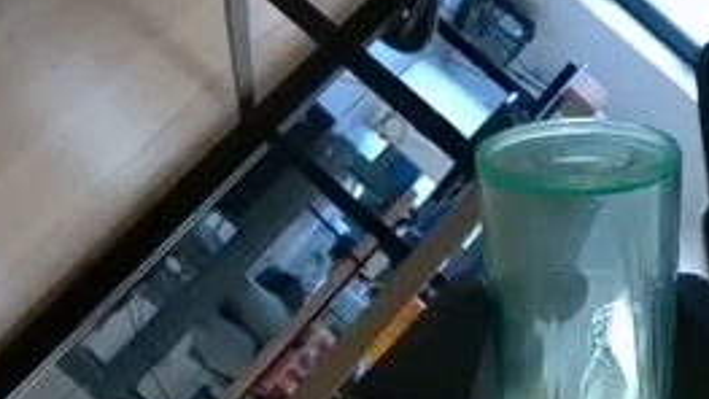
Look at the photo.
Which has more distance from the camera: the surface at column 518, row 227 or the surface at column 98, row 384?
surface at column 98, row 384

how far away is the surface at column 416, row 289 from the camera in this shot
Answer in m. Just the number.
0.34

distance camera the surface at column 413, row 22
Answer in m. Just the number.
0.62

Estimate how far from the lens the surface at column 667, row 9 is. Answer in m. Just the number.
3.69

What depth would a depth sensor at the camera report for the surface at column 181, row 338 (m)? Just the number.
3.35

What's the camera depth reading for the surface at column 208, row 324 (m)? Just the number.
3.34

